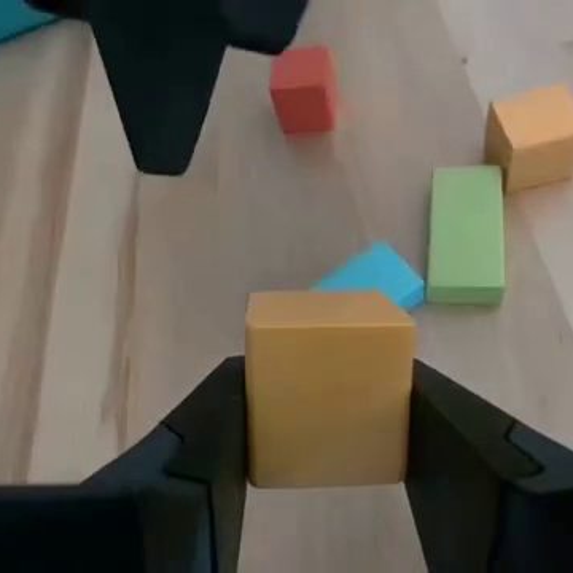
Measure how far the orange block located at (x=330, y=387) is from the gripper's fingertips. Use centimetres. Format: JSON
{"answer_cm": 2.0}
